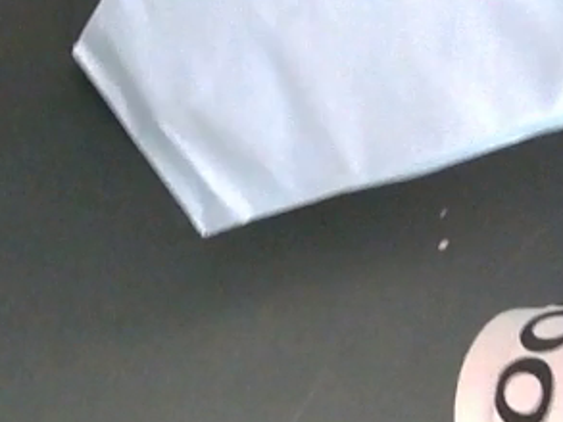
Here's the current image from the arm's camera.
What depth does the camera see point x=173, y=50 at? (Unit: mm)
~280 mm
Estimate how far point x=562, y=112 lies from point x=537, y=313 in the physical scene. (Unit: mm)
~75 mm
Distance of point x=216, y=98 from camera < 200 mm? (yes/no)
No
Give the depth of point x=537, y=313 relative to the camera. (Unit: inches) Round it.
~9 in
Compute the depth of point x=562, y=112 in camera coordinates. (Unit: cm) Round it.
~17 cm
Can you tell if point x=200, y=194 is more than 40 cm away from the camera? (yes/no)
No
